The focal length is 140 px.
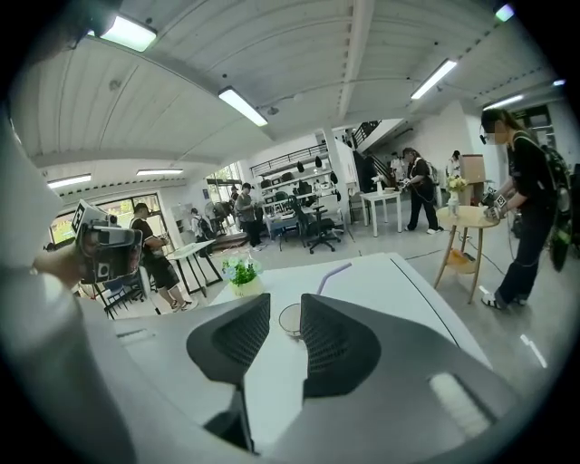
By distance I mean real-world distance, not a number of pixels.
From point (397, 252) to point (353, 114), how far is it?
3.410 m

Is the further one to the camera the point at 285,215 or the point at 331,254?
the point at 285,215

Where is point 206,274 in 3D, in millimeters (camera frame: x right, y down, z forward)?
(-1755, 973, 2622)

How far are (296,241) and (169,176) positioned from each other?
467.9cm

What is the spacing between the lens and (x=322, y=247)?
248.5 centimetres

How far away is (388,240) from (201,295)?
3256mm

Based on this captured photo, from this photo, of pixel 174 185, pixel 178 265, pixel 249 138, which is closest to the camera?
pixel 178 265

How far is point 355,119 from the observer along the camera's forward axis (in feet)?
9.072

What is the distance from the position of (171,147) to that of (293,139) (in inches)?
115.95

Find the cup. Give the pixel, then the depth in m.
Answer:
[290, 321], 0.270 m

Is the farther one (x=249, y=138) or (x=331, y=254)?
(x=249, y=138)

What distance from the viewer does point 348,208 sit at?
3.255m

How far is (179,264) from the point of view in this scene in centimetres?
189.2

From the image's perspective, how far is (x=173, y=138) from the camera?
190.4 cm

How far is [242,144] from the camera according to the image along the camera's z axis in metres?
3.370

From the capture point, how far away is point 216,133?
239.6 centimetres

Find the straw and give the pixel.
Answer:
(327, 275)

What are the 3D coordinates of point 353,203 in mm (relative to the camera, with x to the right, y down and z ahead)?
(1723, -666, 3372)

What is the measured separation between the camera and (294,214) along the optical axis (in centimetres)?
275.1
